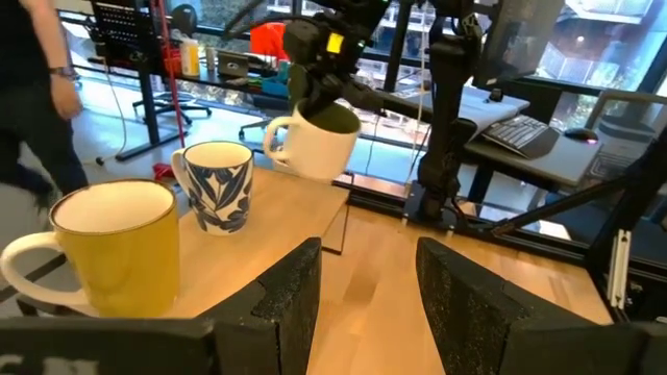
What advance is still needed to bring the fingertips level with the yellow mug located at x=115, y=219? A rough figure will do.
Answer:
about 18 cm
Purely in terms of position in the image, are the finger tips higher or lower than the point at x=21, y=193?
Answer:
lower
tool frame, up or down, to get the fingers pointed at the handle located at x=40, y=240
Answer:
down
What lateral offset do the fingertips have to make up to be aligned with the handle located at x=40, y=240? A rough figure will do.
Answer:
25 cm left
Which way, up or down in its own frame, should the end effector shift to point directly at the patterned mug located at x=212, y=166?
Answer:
down
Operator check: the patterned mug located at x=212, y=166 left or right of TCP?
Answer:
left
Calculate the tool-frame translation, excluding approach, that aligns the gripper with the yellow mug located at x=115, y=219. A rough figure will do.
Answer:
21 cm left, 7 cm down
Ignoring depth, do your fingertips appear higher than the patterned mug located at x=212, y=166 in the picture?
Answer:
no
